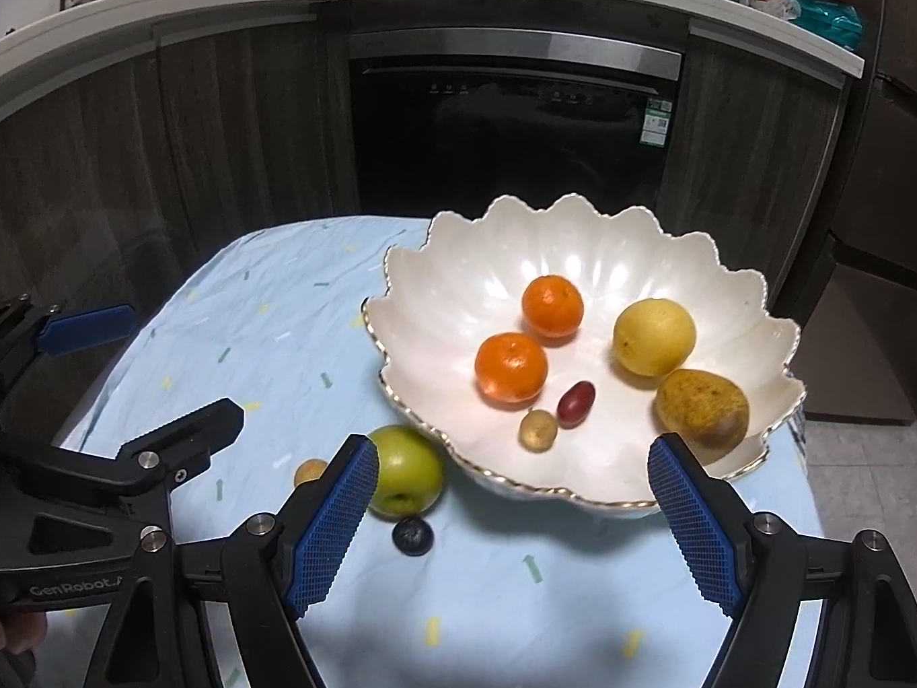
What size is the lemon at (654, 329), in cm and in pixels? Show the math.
Physical span ≈ 5.1 cm
Endpoints: (654, 298), (654, 376)
Span in the image = 376 - 298 = 78 px
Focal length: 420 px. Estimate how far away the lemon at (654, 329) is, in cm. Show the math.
Distance = focal length × physical span / span in the image = 420 × 5.1 / 78 = 27.5 cm
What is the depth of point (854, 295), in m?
0.61
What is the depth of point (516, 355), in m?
0.25
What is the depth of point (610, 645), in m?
0.15
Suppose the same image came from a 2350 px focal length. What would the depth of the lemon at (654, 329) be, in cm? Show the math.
Distance = focal length × physical span / span in the image = 2350 × 5.1 / 78 = 153.7 cm
